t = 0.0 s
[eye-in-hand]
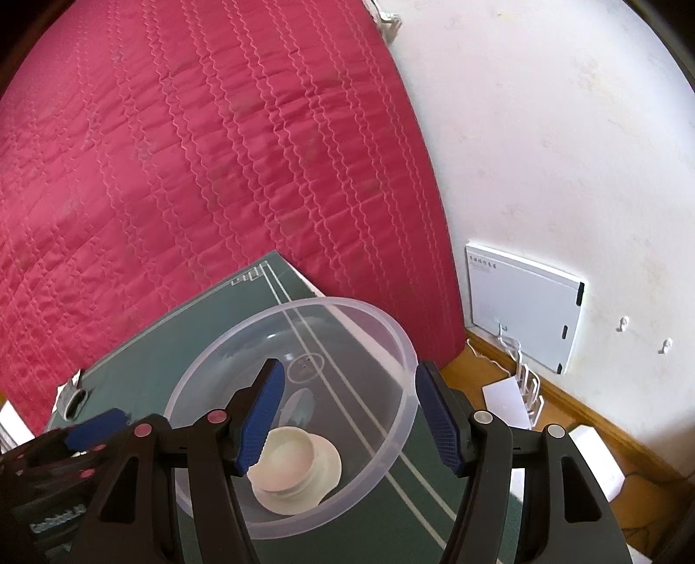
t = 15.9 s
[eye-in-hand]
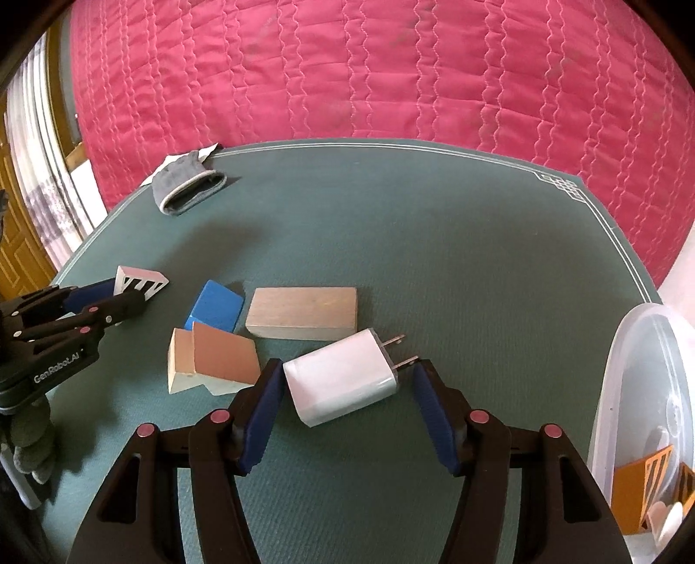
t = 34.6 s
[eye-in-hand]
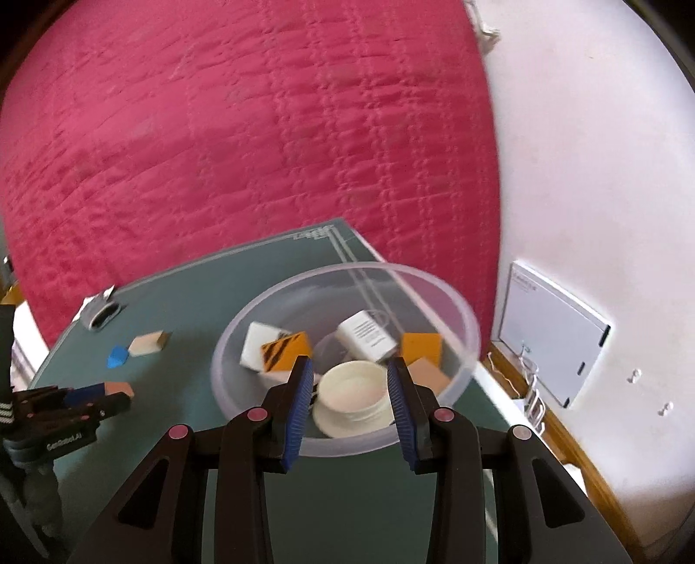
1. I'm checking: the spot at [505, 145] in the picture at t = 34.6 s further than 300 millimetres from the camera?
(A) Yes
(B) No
A
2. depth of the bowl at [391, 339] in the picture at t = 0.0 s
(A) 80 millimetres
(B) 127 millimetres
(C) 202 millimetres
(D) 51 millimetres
C
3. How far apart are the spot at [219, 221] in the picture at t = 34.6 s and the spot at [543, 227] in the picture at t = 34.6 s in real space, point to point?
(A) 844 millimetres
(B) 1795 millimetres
A
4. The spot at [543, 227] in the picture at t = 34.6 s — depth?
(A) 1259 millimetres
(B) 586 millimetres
B
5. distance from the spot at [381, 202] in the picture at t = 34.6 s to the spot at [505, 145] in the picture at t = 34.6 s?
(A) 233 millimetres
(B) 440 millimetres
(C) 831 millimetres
B
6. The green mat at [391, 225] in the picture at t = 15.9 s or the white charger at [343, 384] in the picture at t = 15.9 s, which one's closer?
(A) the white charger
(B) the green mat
A
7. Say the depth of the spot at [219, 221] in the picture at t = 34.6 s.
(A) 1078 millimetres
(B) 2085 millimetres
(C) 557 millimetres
C
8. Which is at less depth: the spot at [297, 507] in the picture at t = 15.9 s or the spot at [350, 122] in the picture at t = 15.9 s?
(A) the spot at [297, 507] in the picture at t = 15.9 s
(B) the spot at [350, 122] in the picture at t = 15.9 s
A
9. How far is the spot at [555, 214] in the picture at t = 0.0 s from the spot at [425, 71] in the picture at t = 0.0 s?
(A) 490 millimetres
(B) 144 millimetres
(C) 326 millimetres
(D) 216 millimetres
A
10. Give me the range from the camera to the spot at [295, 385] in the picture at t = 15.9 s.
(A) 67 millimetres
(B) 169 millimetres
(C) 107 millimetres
C
